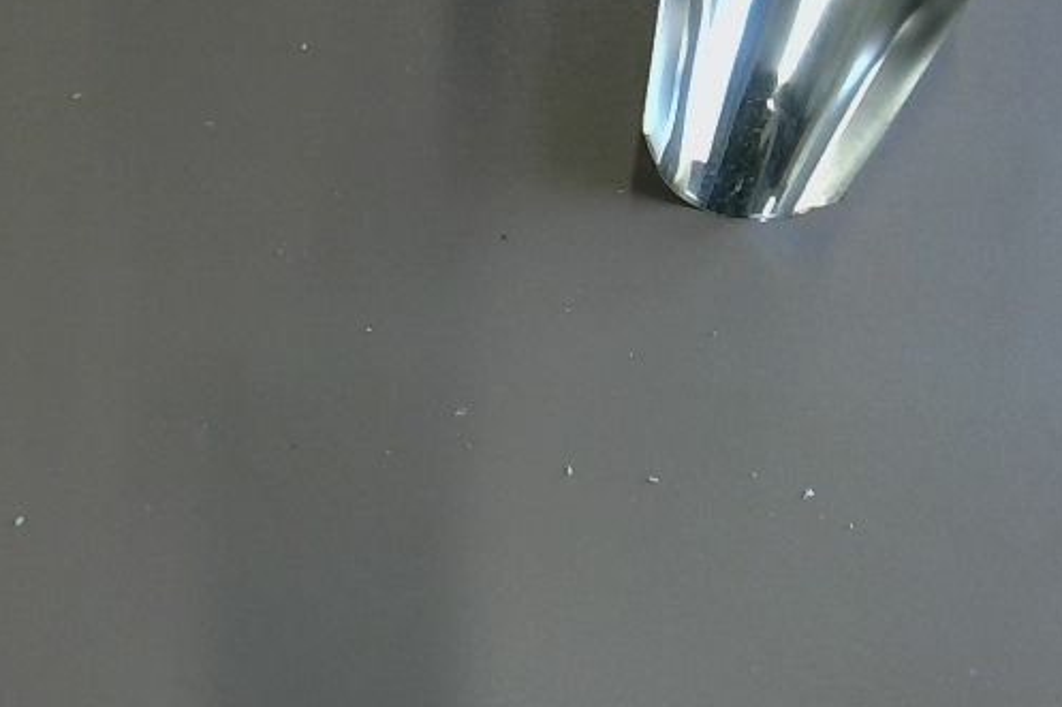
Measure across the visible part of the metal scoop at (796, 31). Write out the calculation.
Actual size ≈ 8.8 cm
Opposite edges: (658, 10), (935, 53)
Apparent size = sqrt((935 - 658)^2 + (53 - 10)^2) = 280 px
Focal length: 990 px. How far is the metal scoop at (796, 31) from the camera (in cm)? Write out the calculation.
Distance = focal length * actual size / apparent size = 990 * 8.8 / 280 = 31.1 cm
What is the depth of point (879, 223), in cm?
33.3
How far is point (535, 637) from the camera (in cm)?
34.3
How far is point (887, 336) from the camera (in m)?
0.33
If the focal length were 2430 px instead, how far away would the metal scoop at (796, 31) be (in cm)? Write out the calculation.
Distance = focal length * actual size / apparent size = 2430 * 8.8 / 280 = 76.4 cm
